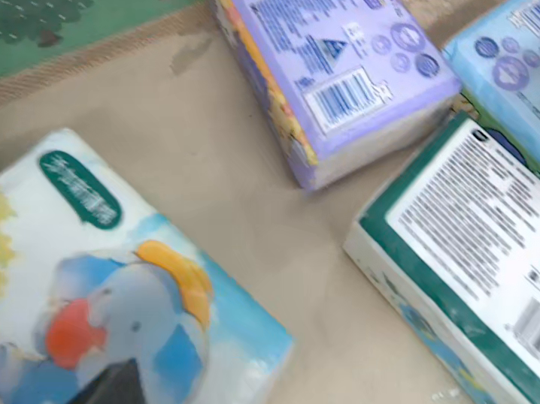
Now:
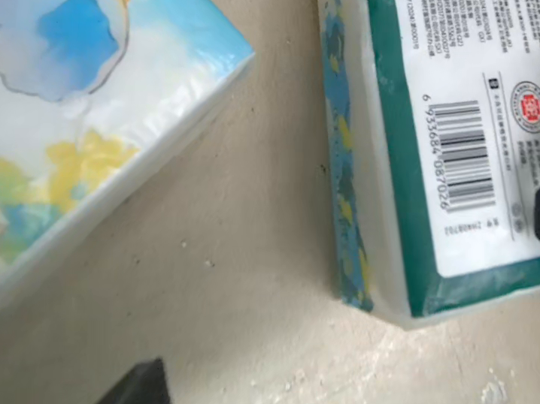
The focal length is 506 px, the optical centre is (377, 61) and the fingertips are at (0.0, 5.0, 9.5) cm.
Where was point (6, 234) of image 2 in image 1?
out of view
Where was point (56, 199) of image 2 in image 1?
out of view
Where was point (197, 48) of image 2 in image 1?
[255, 349]
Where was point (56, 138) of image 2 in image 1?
out of view
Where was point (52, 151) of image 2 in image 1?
out of view
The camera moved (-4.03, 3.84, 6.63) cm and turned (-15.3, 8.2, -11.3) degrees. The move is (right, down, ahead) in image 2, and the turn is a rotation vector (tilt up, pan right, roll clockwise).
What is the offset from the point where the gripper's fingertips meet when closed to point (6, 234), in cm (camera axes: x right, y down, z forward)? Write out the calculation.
In image 1: out of view, so can't triangulate
Depth by eye ≈ 10.5 cm
Right of the camera ≈ -7.7 cm
Down from the camera ≈ 3.4 cm
Offset = (right, down, depth) − fingertips = (-7.7, 3.4, 10.5) − (0.0, 5.0, 9.5) = (-7.7, -1.6, 1.0) cm
Between the fingers? no
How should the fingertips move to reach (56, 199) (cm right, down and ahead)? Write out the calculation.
In image 1: out of view, so can't triangulate
Depth by eye ≈ 11.0 cm
Right of the camera ≈ -7.0 cm
Down from the camera ≈ 2.8 cm
Offset = (right, down, depth) − fingertips = (-7.0, 2.8, 11.0) − (0.0, 5.0, 9.5) = (-7.0, -2.2, 1.5) cm
Between the fingers? no
